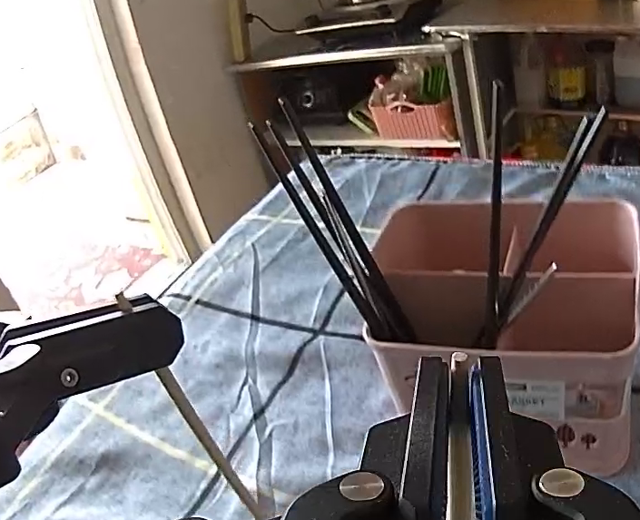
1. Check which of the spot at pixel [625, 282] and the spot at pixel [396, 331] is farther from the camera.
spot at pixel [396, 331]
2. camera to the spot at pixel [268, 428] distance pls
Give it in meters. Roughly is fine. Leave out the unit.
0.4
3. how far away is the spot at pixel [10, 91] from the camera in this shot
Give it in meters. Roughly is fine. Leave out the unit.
3.5
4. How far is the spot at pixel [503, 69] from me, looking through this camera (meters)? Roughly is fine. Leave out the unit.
1.4
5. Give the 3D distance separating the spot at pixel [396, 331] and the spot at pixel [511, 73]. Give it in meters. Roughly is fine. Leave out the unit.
1.4
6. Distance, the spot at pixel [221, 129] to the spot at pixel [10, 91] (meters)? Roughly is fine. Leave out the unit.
2.8
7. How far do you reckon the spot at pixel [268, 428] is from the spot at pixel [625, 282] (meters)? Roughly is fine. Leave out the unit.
0.3
